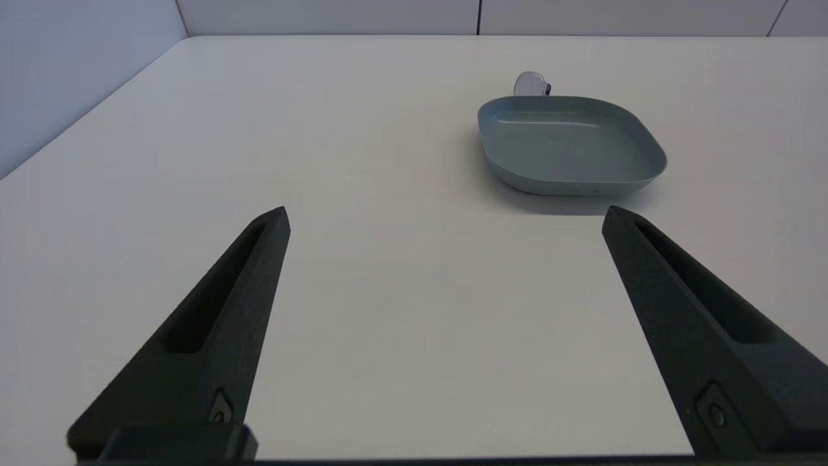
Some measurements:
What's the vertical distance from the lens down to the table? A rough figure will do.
approximately 0.18 m

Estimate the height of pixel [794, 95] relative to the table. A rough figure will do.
approximately 0.00 m

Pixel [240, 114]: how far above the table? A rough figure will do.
approximately 0.00 m

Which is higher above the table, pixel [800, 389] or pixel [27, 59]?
pixel [800, 389]

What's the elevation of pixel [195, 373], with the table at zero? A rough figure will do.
approximately 0.12 m

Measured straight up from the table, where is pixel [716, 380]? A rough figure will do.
approximately 0.11 m

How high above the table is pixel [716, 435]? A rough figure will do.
approximately 0.11 m

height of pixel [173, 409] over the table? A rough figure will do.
approximately 0.12 m

